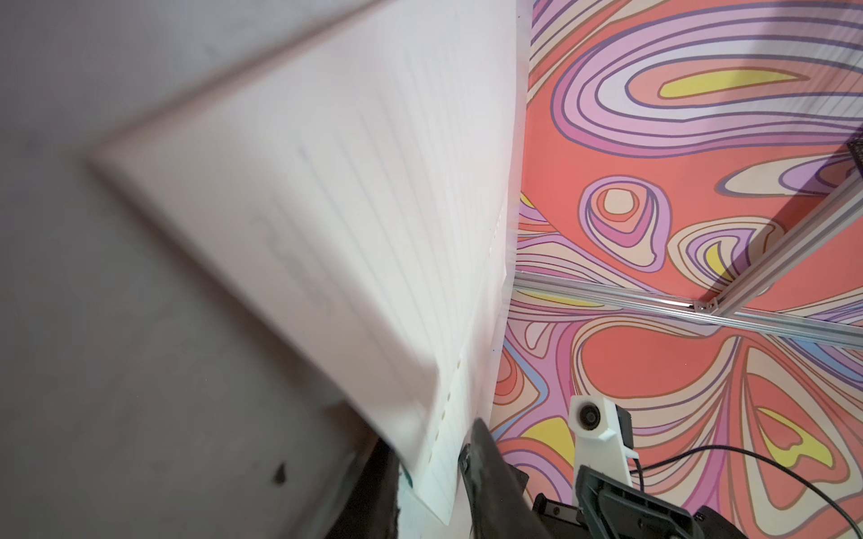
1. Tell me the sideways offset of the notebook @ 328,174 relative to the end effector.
left: 1.6 cm
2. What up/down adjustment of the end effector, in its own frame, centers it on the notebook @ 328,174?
up: 7.9 cm
